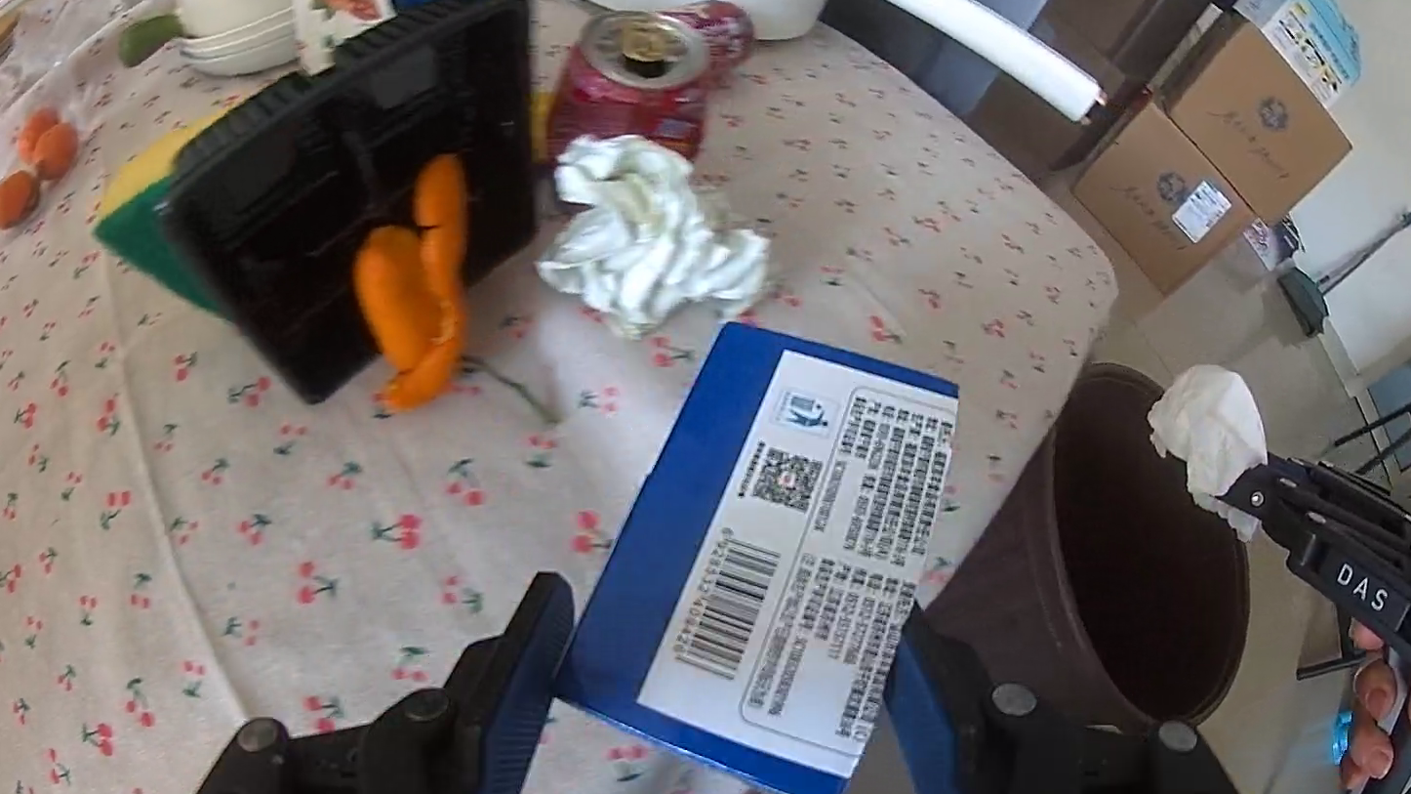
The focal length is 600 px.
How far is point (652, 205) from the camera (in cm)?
18.8
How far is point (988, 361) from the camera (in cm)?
26.8
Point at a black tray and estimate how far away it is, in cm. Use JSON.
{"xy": [350, 144], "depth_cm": 12.9}
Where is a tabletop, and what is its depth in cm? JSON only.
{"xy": [253, 524], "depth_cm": 15.8}
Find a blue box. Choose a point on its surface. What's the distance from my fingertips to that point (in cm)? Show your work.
Where the fingertips would meet: at (714, 591), depth: about 13.1 cm
Blue box: at (781, 543), depth: about 11.4 cm
Forward = object depth - fingertip depth = 11.4 - 13.1 = -1.7 cm
Right of the fingertips: about 1.3 cm
Down from the fingertips: about -1.4 cm
Straight-line distance = sqrt(forward^2 + right^2 + down^2) = sqrt((-1.7)^2 + 1.3^2 + (-1.4)^2) = 2.6 cm
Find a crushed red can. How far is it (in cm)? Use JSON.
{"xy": [638, 83], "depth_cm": 17.9}
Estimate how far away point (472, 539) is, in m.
0.182
